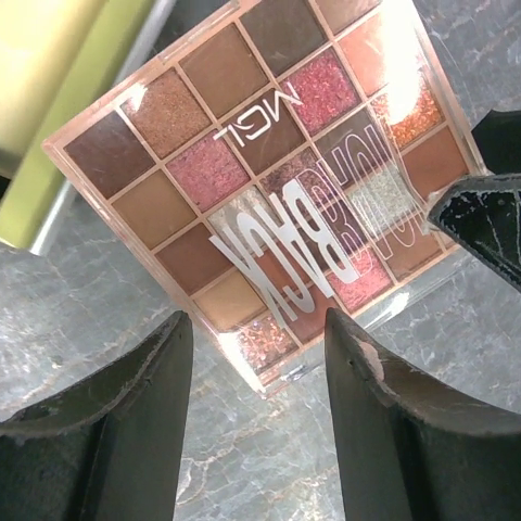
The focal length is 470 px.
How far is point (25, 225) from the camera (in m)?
0.157
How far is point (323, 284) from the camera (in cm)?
15.1
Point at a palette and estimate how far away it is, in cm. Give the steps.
Location: (262, 157)
Endpoints: (155, 275), (437, 63)
Size in pixels = √((437 − 155)² + (275 − 63)²) = 353 px
Actual size ≈ 10.2 cm
Depth = focal length × actual size / size in pixels = 470 × 10.2 / 353 = 13.6 cm
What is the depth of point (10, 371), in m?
0.221
